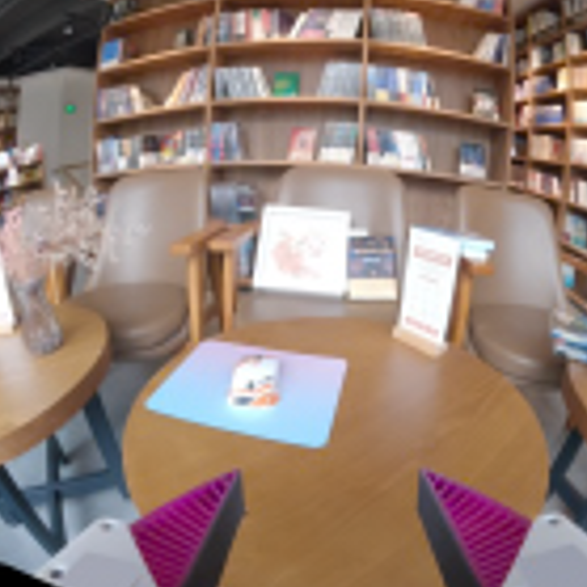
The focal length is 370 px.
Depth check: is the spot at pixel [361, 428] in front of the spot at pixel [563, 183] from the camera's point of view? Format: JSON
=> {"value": true}
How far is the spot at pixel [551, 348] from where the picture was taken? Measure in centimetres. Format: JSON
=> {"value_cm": 83}
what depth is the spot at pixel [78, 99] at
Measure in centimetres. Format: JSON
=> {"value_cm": 470}
